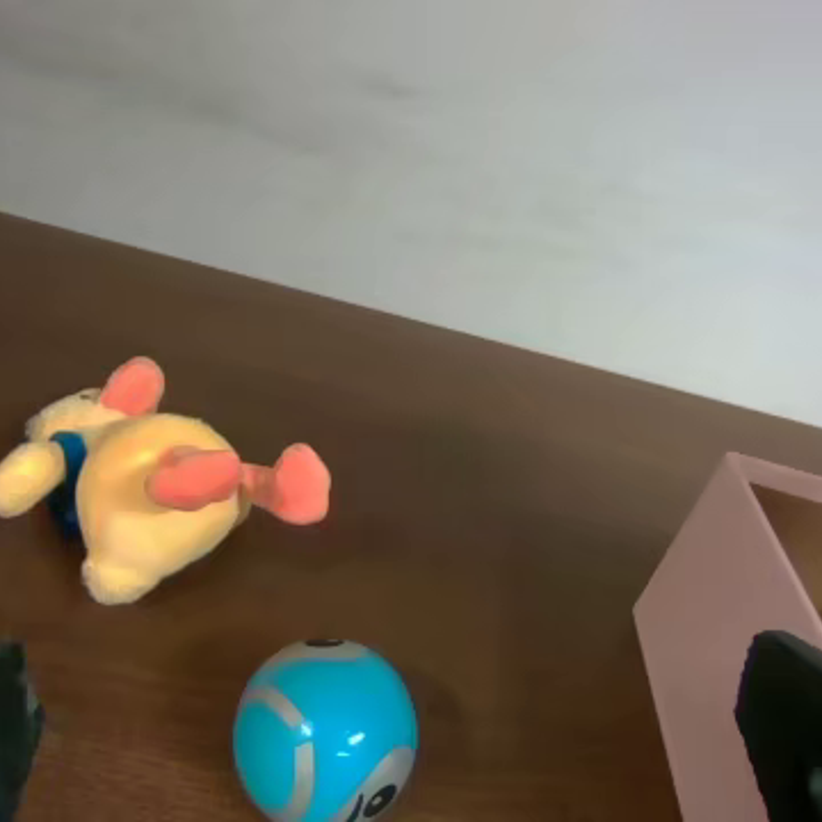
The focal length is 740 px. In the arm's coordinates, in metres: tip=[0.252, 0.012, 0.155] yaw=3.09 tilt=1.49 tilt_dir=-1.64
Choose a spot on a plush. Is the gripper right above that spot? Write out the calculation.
Plush: pixel (142, 478)
Spot straight below the gripper: below the picture
Gap right in the picture ≈ -0.069 m
Gap up in the picture ≈ 0.161 m
Picture right, in the arm's axes = (cos(yaw), sin(yaw)) = (cos(3.09), sin(3.09)) = (-0.999, 0.052)
Picture up, in the arm's axes = (-sin(yaw), cos(yaw)) = (-0.052, -0.999)
Move = gap right * picture right + gap up * picture up = -0.069 * (-0.999, 0.052) + 0.161 * (-0.052, -0.999) = (0.061, -0.164) m
Goal = tip + move = (0.252, 0.012) + (0.061, -0.164) = (0.313, -0.152) m
Distance to move = sqrt(0.061^2 + (-0.164)^2) = 0.175 m
Lined up (within 0.02 m)? 0.175 >= 0.02, so no
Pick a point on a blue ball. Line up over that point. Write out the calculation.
Blue ball: pixel (325, 715)
Spot straight below the gripper: below the picture
Gap right in the picture ≈ 0.008 m
Gap up in the picture ≈ 0.076 m
Picture right, in the arm's axes = (cos(yaw), sin(yaw)) = (cos(3.09), sin(3.09)) = (-0.999, 0.052)
Picture up, in the arm's axes = (-sin(yaw), cos(yaw)) = (-0.052, -0.999)
Move = gap right * picture right + gap up * picture up = 0.008 * (-0.999, 0.052) + 0.076 * (-0.052, -0.999) = (-0.012, -0.076) m
Goal = tip + move = (0.252, 0.012) + (-0.012, -0.076) = (0.240, -0.064) m
Distance to move = sqrt((-0.012)^2 + (-0.076)^2) = 0.077 m
Lined up already (within 0.02 m)? 0.077 >= 0.02, so no
